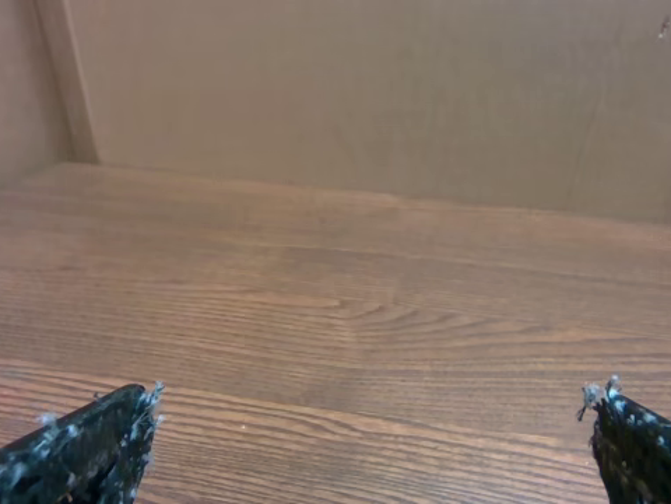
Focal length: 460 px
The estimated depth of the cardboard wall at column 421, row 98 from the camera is 21.8 inches.
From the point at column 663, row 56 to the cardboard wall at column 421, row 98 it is 10.7 inches.
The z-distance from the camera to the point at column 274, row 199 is 23.9 inches.
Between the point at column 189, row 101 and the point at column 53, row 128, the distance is 9.0 inches.
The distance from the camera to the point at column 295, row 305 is 16.1 inches.
